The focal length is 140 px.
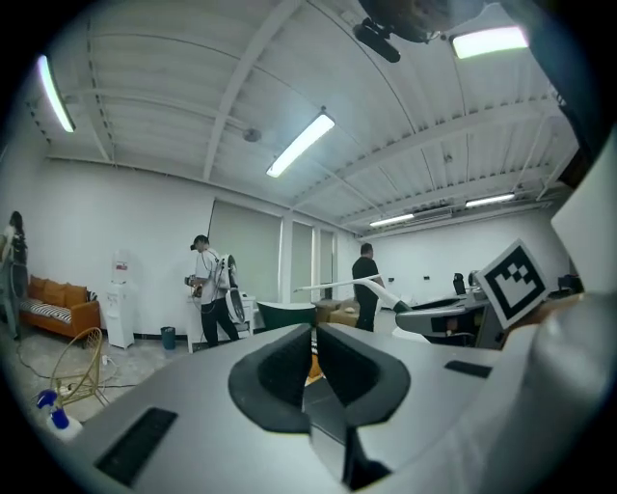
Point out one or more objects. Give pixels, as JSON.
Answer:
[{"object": "squeegee", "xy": [337, 285]}]

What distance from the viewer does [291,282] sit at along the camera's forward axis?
3.28 meters

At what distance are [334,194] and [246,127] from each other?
2.10 meters

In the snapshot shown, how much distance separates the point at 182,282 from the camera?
183.0 cm

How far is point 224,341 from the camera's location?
5.911 ft

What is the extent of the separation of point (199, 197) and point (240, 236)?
3.511 feet

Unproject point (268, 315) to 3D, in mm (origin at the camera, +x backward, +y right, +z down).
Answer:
(-2228, -687, 1125)

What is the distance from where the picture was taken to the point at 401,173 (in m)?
2.09

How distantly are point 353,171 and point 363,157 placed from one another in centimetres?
25.8

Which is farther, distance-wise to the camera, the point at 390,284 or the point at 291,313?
the point at 390,284

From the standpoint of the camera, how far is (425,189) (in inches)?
94.86

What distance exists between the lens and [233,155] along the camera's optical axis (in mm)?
1821

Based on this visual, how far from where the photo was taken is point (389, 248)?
14.197 ft

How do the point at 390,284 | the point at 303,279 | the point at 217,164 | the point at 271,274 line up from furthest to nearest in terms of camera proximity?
the point at 390,284 > the point at 303,279 > the point at 271,274 > the point at 217,164

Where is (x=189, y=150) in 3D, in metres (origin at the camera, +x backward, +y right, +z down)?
(-1.546, -1.799, -1.454)

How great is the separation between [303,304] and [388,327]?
1.95 m

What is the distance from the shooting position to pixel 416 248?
3.73m

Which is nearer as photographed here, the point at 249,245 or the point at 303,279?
the point at 249,245
